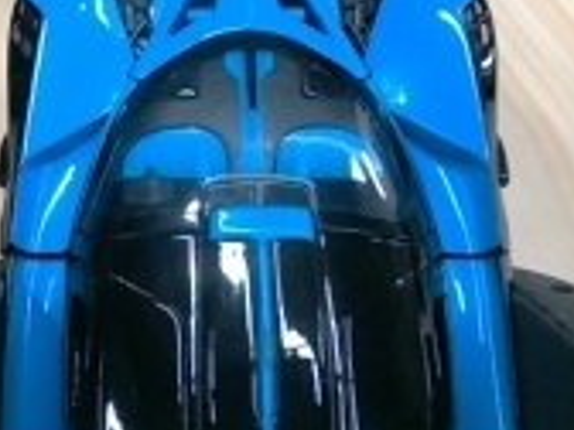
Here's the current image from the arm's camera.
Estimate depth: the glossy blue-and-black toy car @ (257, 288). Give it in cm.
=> The depth is 7.5 cm.
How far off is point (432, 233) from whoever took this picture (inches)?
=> Close to 3.3 in.
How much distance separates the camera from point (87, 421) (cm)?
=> Its depth is about 7.4 cm.
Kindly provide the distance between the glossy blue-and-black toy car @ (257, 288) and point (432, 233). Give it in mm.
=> Estimated: 21 mm.
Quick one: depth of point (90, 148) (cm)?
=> Its depth is about 8.4 cm.
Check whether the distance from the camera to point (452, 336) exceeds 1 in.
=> Yes.
